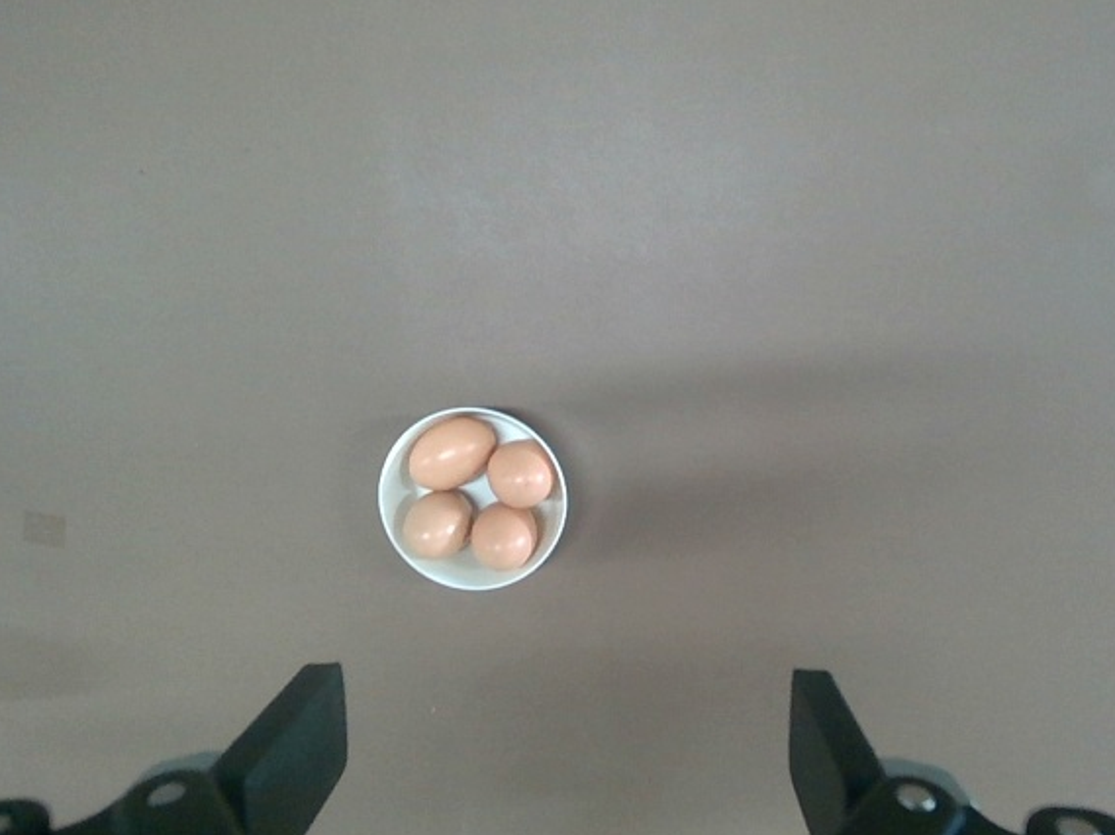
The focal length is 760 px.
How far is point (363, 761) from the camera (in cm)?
55.9
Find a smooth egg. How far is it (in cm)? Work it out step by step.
Pixel: (506, 534)
Edge pixels: (504, 506), (504, 569)
Apparent span = 569 − 506 = 63 px
Actual span ≈ 3.9 cm
Depth = focal length × actual span ÷ apparent span = 760 × 3.9 ÷ 63 = 47.0 cm
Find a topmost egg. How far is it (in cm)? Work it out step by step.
Pixel: (449, 455)
Edge pixels: (419, 484), (482, 422)
Apparent span = √((482 − 419)² + (484 − 422)²) = 88 px
Actual span ≈ 5.6 cm
Depth = focal length × actual span ÷ apparent span = 760 × 5.6 ÷ 88 = 48.4 cm
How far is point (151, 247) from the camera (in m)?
0.50
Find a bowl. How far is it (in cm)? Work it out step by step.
Pixel: (461, 573)
Edge pixels: (379, 498), (567, 498)
Apparent span = 567 − 379 = 188 px
Actual span ≈ 12.2 cm
Depth = focal length × actual span ÷ apparent span = 760 × 12.2 ÷ 188 = 49.3 cm
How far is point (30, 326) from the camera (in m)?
0.51
